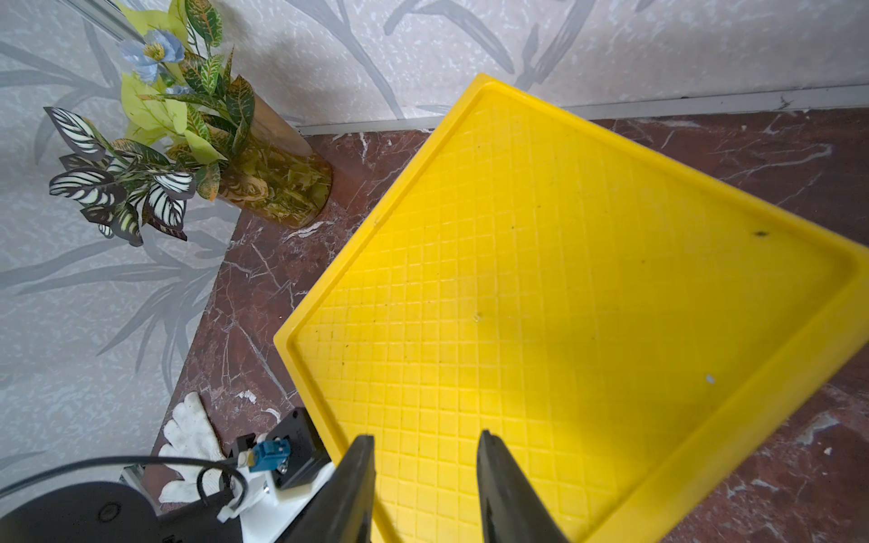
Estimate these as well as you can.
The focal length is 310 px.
Q1. Give the vertical distance between the gripper's pointing direction and the potted plant in the hand-mounted camera view. [meters] Round it.
A1. 0.04 up

Q2. How far ahead, along the approach direction, is the potted plant from the gripper fingers, in meters? Round it.
A2. 0.37

Q3. Which way is the potted plant, left or right of the gripper jaws?
A3. left

